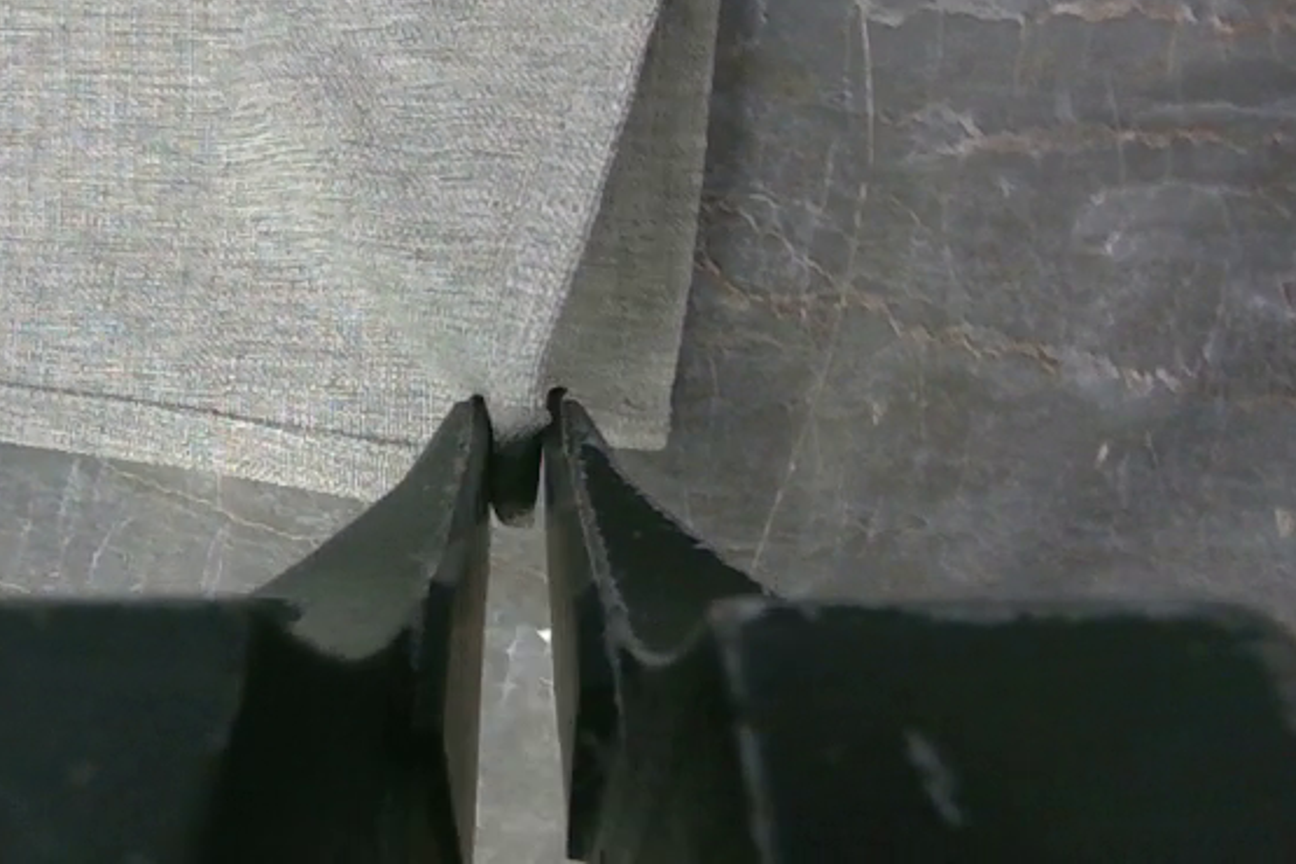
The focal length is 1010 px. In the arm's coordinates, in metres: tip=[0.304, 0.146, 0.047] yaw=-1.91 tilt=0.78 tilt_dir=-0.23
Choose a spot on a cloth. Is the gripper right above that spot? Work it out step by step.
Cloth: pixel (124, 75)
Going straight down, the gripper lands at: (541, 378)
Gap right in the picture ≈ -0.078 m
Gap up in the picture ≈ 0.056 m
Picture right, in the arm's axes = (cos(yaw), sin(yaw)) = (cos(-1.91), sin(-1.91)) = (-0.333, -0.943)
Picture up, in the arm's axes = (-sin(yaw), cos(yaw)) = (0.943, -0.333)
Move = gap right × picture right + gap up × picture up = -0.078 × (-0.333, -0.943) + 0.056 × (0.943, -0.333) = (0.079, 0.055) m
Target = tip + move = (0.304, 0.146) + (0.079, 0.055) = (0.383, 0.201) m
Length of the move = √(0.079² + 0.055²) = 0.096 m
Lined up (within 0.02 m)? 0.096 ≥ 0.02, so no
